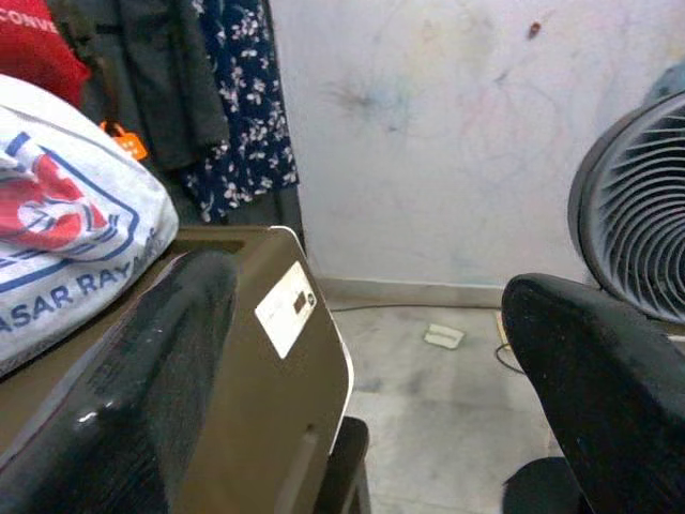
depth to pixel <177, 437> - 2.8 inches.
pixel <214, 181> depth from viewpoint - 37.9 inches.
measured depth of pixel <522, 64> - 45.5 inches.
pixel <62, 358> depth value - 11.6 inches.
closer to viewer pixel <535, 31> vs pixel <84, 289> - Pixel <84, 289>.
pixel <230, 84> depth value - 39.5 inches.
